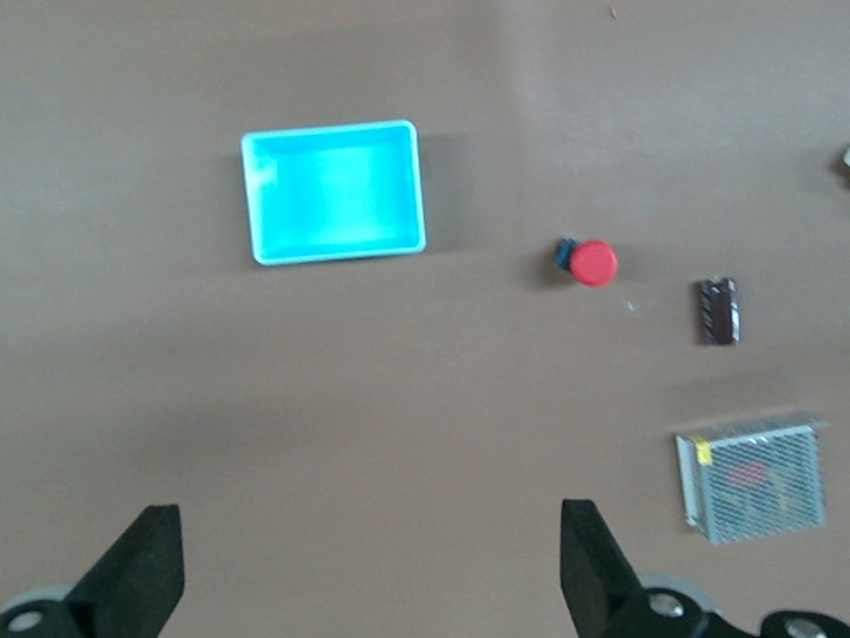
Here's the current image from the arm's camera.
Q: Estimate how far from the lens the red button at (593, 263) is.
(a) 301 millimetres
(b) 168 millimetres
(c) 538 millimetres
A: (c) 538 millimetres
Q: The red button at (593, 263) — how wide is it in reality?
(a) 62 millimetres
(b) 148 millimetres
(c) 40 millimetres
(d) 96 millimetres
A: (c) 40 millimetres
